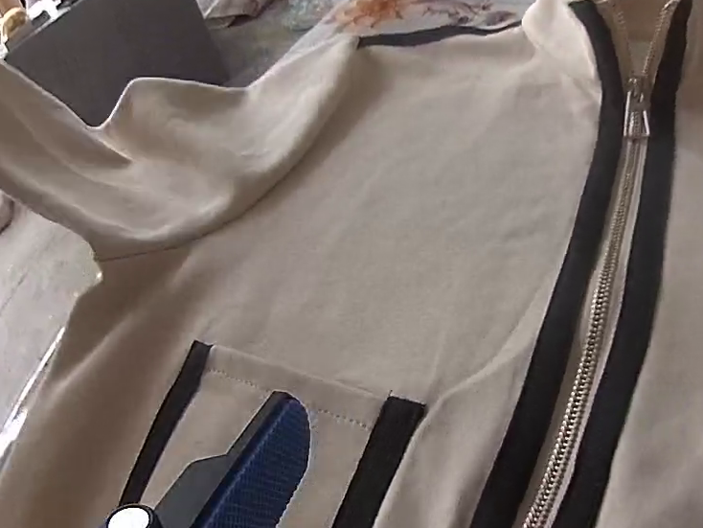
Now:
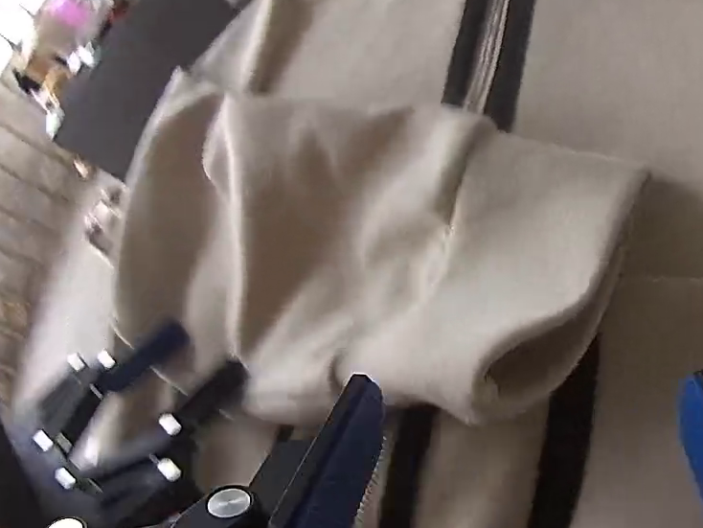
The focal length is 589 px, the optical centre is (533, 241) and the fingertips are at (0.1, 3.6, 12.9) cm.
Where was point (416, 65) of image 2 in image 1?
[532, 194]
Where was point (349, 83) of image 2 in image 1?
[440, 182]
